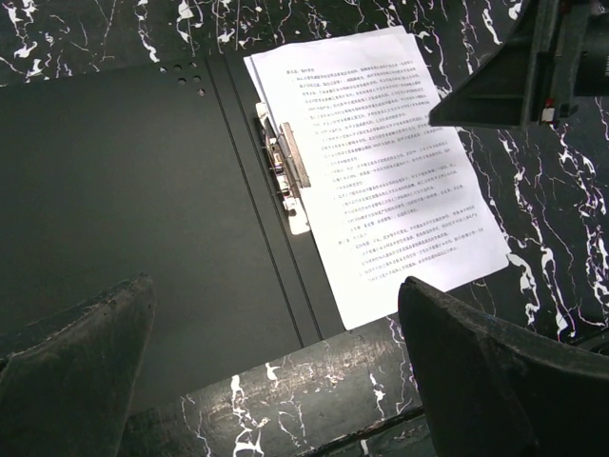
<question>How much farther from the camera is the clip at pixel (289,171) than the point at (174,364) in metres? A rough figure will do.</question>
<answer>0.06 m</answer>
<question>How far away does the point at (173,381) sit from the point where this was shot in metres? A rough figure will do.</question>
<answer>0.34 m</answer>
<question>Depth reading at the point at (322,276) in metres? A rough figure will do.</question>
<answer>0.40 m</answer>
